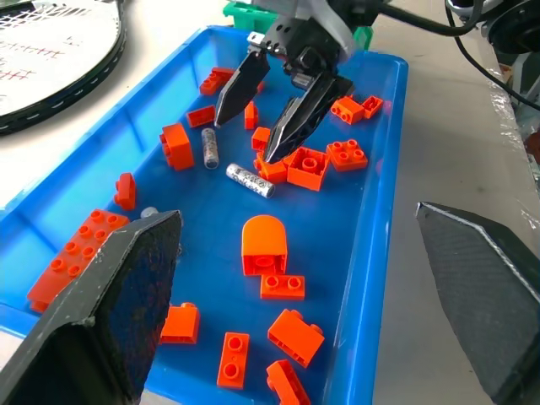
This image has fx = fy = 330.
Question: Which would the camera see as farther away: pixel column 48, row 175 or pixel column 481, row 98?
Answer: pixel column 481, row 98

Question: Pixel column 350, row 225 nearer to the lens than pixel column 267, row 294?
Answer: no

Question: Which is farther out, pixel column 132, row 143 or pixel column 72, row 167?
Answer: pixel column 132, row 143

